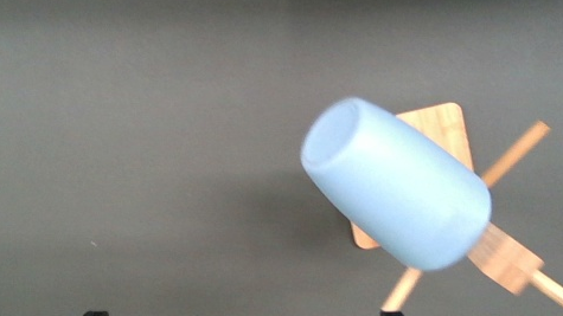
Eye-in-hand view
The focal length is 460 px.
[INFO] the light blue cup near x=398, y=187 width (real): 0.067 meters
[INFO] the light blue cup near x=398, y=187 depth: 0.260 meters
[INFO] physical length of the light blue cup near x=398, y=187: 0.122 meters
